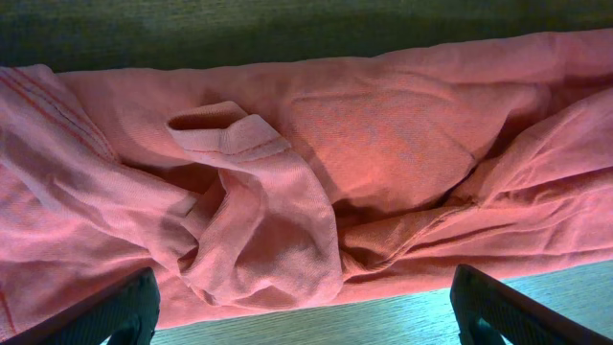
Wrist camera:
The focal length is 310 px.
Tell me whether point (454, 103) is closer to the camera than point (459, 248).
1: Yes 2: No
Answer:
1
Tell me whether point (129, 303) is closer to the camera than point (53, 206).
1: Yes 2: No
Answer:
1
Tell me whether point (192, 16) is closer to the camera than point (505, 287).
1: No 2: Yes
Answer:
1
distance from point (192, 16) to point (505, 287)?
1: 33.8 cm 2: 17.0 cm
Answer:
2
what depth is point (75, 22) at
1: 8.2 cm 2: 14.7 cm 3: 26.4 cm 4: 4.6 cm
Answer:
2
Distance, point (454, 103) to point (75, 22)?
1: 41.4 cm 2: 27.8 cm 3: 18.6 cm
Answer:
3
